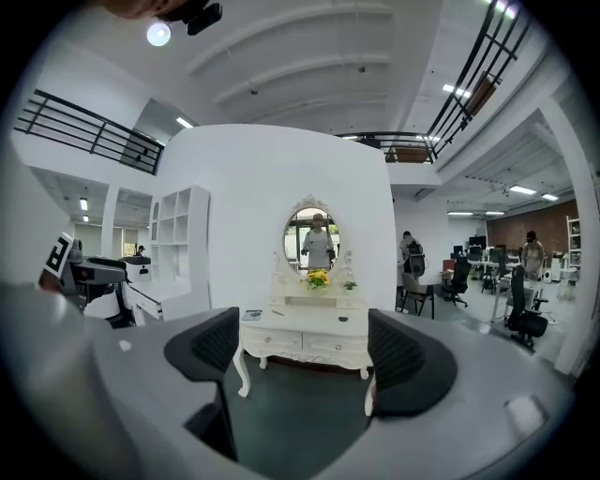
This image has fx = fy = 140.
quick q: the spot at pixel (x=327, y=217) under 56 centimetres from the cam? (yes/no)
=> No
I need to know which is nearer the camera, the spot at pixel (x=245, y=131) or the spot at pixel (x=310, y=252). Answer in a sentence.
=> Of the spot at pixel (x=245, y=131) and the spot at pixel (x=310, y=252), the camera is closer to the spot at pixel (x=310, y=252).
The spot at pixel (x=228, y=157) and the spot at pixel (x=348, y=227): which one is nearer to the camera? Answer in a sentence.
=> In the depth comparison of the spot at pixel (x=228, y=157) and the spot at pixel (x=348, y=227), the closer one is the spot at pixel (x=348, y=227).
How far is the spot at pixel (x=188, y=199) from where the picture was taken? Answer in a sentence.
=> The distance between the lens and the spot at pixel (x=188, y=199) is 132.3 centimetres.
